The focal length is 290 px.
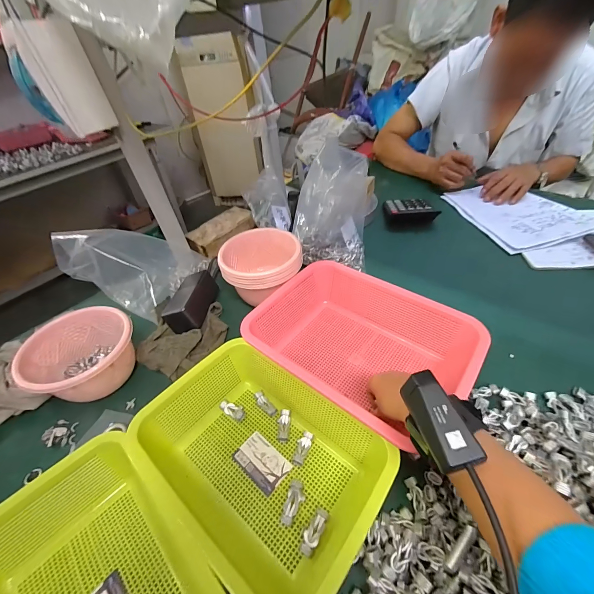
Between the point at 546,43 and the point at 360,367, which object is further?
the point at 546,43

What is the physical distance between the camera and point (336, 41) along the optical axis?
1742 millimetres

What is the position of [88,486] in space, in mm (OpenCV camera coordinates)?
(-237, 216, 329)

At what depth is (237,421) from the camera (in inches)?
15.73

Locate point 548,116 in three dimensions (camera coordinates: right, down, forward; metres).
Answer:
(0.677, -0.482, 0.777)

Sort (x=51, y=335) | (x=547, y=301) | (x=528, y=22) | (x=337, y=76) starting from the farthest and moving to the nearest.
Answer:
1. (x=337, y=76)
2. (x=528, y=22)
3. (x=547, y=301)
4. (x=51, y=335)

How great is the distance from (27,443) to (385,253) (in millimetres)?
739

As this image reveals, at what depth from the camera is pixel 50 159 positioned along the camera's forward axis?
4.137 ft

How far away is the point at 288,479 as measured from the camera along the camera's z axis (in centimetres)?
34.3

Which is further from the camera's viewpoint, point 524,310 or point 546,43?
point 546,43

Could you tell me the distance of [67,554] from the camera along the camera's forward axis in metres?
0.313

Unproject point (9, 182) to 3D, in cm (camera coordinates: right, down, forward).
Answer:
(-114.2, -45.2, 117.3)

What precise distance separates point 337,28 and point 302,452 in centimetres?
221.9

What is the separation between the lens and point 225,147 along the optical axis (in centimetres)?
212.0

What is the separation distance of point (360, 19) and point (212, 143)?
114.1cm

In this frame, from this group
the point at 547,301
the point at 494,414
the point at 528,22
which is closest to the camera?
the point at 494,414

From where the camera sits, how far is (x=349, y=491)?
13.02 inches

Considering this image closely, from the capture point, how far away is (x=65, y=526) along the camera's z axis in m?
0.320

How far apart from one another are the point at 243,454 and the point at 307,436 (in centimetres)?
8.4

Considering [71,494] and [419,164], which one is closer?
[71,494]

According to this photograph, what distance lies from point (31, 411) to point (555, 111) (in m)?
1.307

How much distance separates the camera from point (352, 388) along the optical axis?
0.428 m

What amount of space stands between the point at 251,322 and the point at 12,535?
0.331 meters
